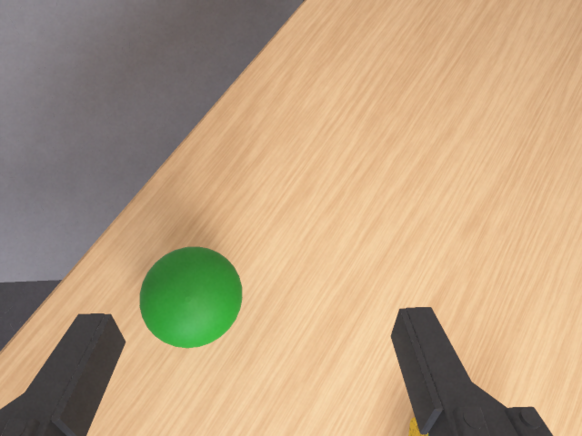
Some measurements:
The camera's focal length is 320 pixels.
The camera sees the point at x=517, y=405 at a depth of 9.8 in.
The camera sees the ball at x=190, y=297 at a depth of 6.3 in.
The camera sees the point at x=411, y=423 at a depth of 8.9 in.
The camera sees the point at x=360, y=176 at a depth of 10.0 in.
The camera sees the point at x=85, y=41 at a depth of 15.1 in.
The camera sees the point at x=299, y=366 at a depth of 8.7 in.
